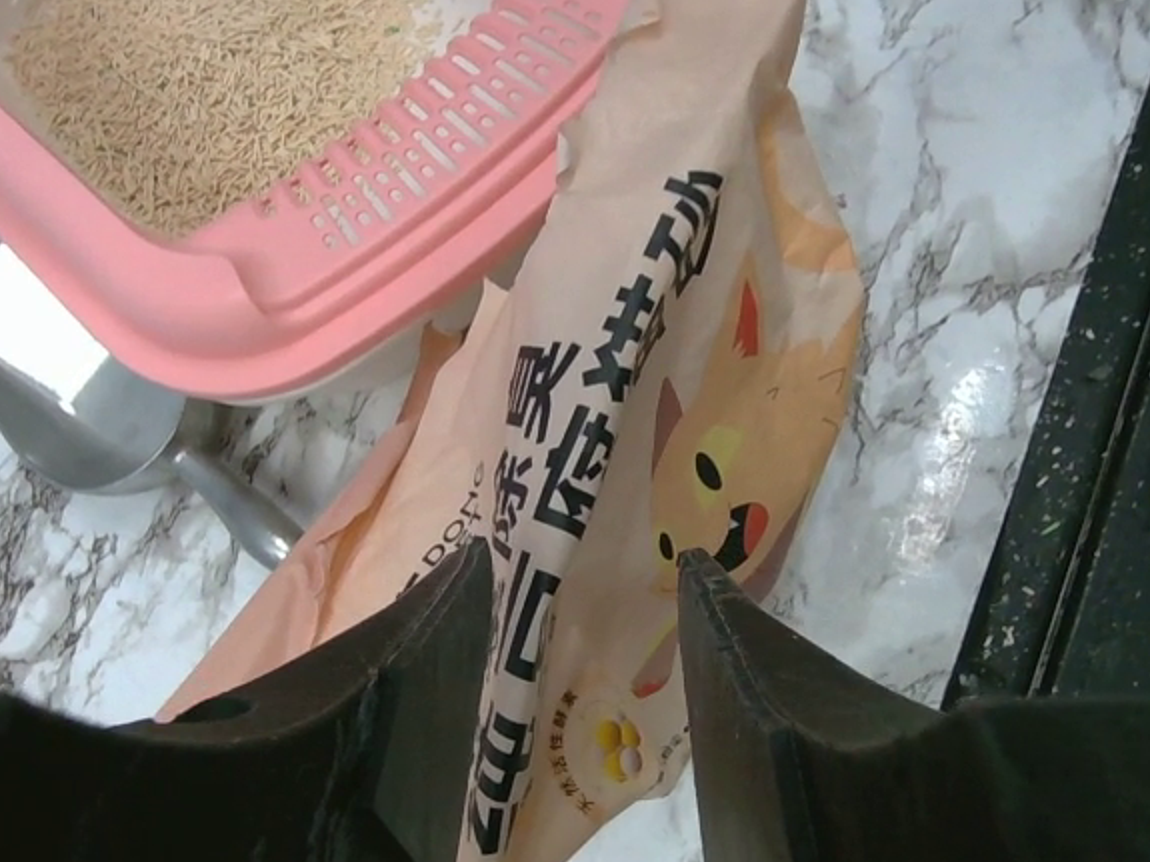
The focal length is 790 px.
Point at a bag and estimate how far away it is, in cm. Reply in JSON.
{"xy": [633, 411], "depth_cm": 18.1}
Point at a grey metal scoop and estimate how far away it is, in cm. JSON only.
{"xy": [89, 425], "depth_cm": 35.5}
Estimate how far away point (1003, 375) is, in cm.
32.6
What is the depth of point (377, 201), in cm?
25.8
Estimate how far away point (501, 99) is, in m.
0.26
